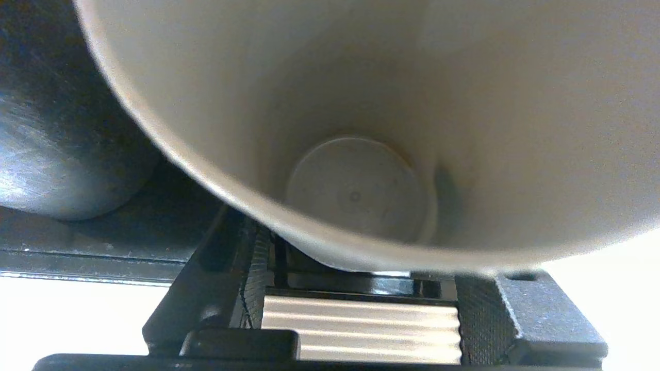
- 3D distance between pixel (101, 267) and pixel (134, 211): 3 centimeters.
- measured depth of pixel (503, 344): 7 centimeters.
- extra depth of pixel (101, 267) over pixel (521, 321): 7 centimeters.
- d(pixel (405, 170), pixel (503, 344)): 8 centimeters.
